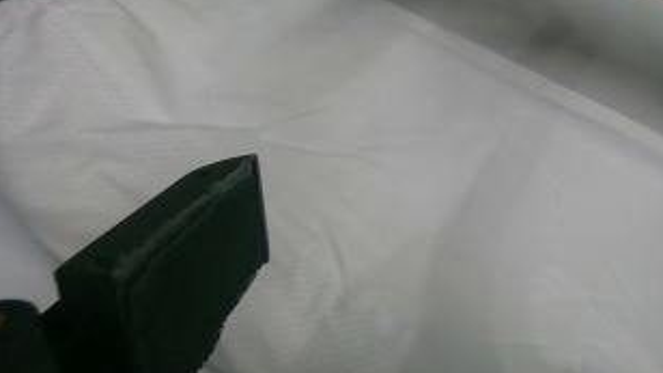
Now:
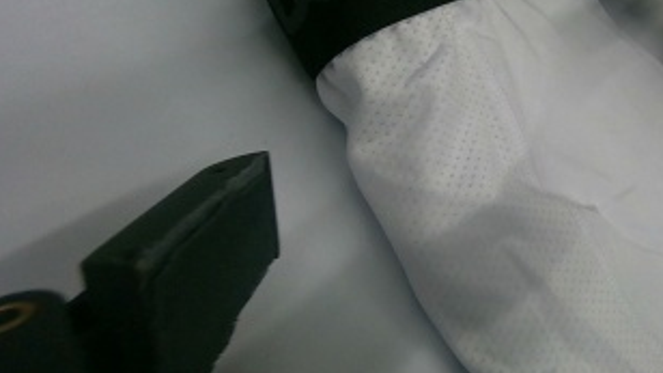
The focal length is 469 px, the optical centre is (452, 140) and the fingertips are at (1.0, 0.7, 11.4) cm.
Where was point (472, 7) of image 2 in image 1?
out of view
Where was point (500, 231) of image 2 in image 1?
[90, 160]
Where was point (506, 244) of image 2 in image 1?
[99, 169]
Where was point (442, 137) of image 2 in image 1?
[14, 98]
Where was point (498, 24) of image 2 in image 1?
[137, 2]
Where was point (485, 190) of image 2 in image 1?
[78, 132]
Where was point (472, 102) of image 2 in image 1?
[68, 66]
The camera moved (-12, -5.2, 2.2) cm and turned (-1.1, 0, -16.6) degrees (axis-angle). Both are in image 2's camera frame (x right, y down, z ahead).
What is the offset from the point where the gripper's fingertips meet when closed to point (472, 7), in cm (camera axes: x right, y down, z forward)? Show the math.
Match in image 1: out of view, so can't triangulate
Estimated depth ≈ 14.6 cm
Right of the camera = (x − centre x) × depth / focal length = (472 − 452) × 14.6 / 469 = 0.6 cm
Down from the camera = (y − centre y) × depth / focal length = (7 − 140) × 14.6 / 469 = -4.1 cm
From the fingertips = (right, down, depth) − fingertips = (0.6, -4.1, 14.6) − (1.0, 0.7, 11.4) = (-0.4, -4.8, 3.2) cm
Between the fingers? no
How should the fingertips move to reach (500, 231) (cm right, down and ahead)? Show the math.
Match in image 1: (90, 160)
Lens distortion: small
Corrected for the turn = (90, 160) rotated by (1.1, 0, 16.6) degrees = (100, 47)
Parallax in x = 100 − 500 = -400 px
Pixels from centre = 100 − 452 = -352 px
Depth = (focal length × move right − pixels from centre × move ahead) / parallax = (469 × (-12) − (-352) × 2.2) / (-400) = (-5628 − (-774.4)) / (-400) = -4853.6 / (-400) = 12.1 cm
Right of the camera = (x − centre x) × depth / focal length = (500 − 452) × 12.1 / 469 = 1.2 cm
Down from the camera = (y − centre y) × depth / focal length = (231 − 140) × 12.1 / 469 = 2.3 cm
From the fingertips = (right, down, depth) − fingertips = (1.2, 2.3, 12.1) − (1.0, 0.7, 11.4) = (0.2, 1.6, 0.7) cm
Between the fingers? no
